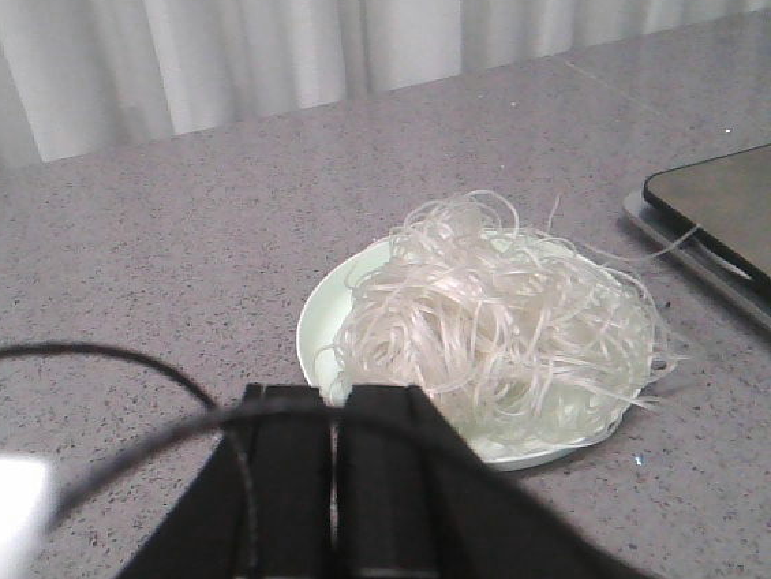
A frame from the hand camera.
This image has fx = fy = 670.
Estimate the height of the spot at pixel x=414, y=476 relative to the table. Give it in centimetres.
18.3 centimetres
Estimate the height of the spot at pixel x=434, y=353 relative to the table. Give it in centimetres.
5.6 centimetres
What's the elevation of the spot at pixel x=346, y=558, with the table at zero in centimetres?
18.7 centimetres
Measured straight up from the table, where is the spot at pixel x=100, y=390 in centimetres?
0.0 centimetres
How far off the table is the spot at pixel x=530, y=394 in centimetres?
3.6 centimetres
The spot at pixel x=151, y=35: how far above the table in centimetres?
9.3 centimetres
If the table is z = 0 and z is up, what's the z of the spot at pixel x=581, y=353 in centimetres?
3.9 centimetres
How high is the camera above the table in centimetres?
26.1 centimetres
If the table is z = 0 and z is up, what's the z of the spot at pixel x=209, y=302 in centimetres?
0.0 centimetres
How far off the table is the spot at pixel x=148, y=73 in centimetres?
5.5 centimetres
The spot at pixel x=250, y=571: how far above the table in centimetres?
19.5 centimetres
